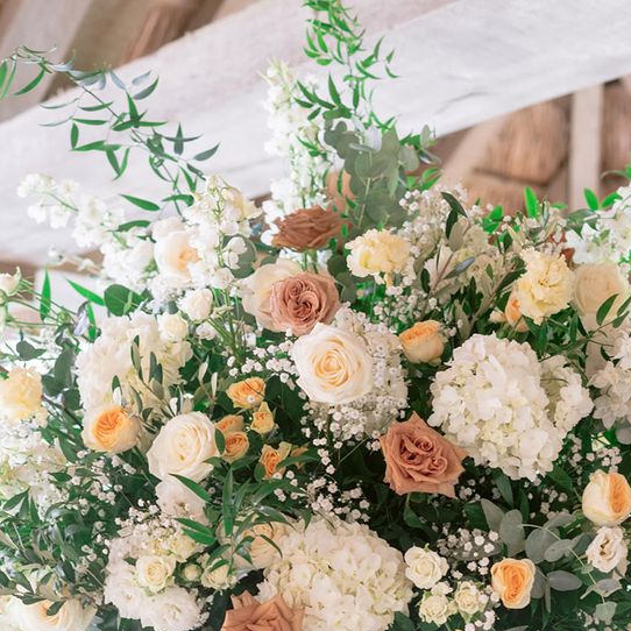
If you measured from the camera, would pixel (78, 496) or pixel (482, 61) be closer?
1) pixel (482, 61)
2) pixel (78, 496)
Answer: 2) pixel (78, 496)
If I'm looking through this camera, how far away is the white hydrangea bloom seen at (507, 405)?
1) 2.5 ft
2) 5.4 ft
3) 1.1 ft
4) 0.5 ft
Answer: 2) 5.4 ft
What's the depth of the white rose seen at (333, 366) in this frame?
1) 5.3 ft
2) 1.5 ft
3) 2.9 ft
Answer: 1) 5.3 ft
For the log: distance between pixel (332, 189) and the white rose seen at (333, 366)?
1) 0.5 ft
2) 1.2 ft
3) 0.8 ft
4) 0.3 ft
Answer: 2) 1.2 ft
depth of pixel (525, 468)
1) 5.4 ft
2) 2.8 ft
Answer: 1) 5.4 ft
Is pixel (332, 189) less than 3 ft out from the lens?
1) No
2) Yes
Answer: 1) No
